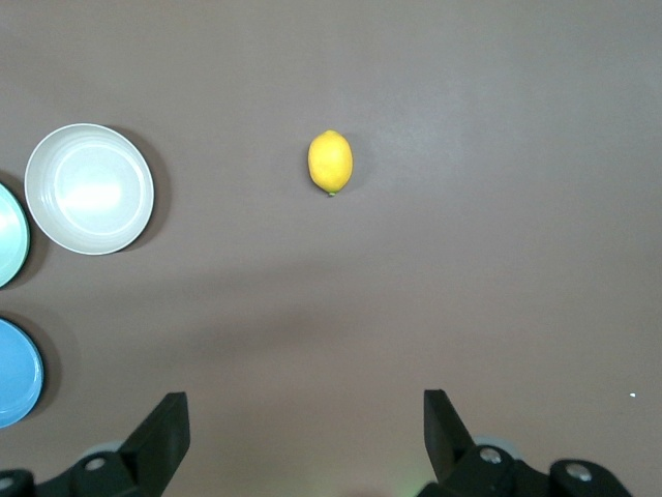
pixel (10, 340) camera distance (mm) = 647
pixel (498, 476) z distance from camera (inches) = 3.8
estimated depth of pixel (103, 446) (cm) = 68.3
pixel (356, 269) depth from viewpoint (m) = 0.635
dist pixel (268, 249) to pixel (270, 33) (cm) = 32.4
